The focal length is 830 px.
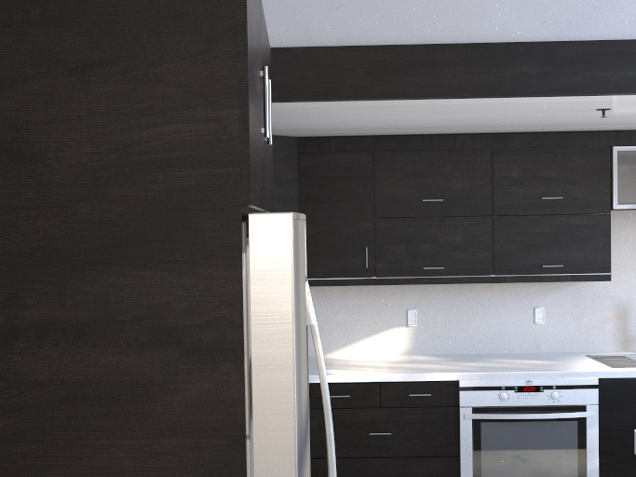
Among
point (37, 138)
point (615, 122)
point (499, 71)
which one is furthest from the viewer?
point (615, 122)

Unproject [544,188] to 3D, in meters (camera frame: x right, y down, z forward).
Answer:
(1.37, -0.30, 5.06)

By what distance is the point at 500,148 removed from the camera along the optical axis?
505cm

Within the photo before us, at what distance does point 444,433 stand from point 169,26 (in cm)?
399

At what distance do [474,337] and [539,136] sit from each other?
135cm

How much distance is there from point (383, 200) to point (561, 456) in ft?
5.90

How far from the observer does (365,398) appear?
4721 millimetres

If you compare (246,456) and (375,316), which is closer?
(246,456)

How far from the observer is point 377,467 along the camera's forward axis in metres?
4.73

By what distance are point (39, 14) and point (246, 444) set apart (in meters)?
0.65

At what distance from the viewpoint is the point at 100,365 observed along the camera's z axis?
1.12 m

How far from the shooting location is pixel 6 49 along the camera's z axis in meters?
1.11

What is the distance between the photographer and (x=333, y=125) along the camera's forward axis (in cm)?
450

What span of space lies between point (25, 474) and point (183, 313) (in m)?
0.31

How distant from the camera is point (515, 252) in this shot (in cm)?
506

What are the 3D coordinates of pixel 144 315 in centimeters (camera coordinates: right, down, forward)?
(-24, 10, 112)

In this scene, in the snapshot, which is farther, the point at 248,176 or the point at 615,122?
the point at 615,122

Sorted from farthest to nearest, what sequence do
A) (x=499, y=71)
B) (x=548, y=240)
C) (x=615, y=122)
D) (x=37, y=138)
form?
(x=548, y=240)
(x=615, y=122)
(x=499, y=71)
(x=37, y=138)

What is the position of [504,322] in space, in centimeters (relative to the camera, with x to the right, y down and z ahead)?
(121, 55, 540)

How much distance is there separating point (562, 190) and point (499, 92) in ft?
7.26

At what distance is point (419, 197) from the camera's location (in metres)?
5.05

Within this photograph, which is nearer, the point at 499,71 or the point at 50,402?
the point at 50,402

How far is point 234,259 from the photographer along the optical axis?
44.0 inches
